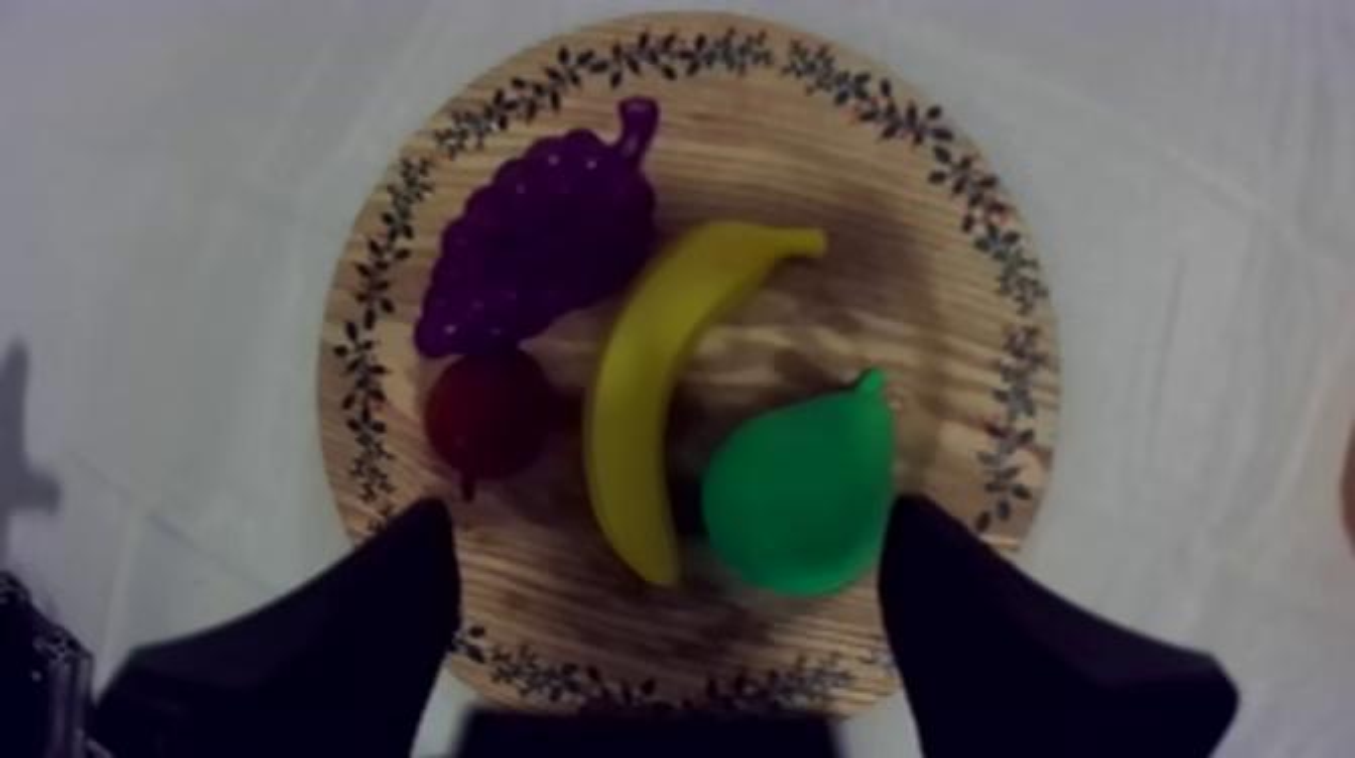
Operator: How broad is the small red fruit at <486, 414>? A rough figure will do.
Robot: 2 inches
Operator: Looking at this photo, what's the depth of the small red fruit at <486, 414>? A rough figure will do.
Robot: 11 inches
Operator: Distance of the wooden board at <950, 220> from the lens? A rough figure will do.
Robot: 12 inches
